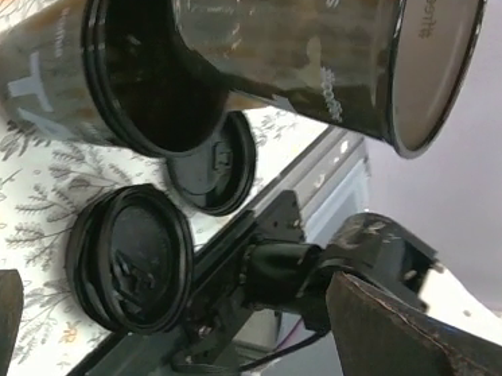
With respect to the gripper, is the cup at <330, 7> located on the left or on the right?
right
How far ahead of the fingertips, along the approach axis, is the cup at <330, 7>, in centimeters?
6.2 cm
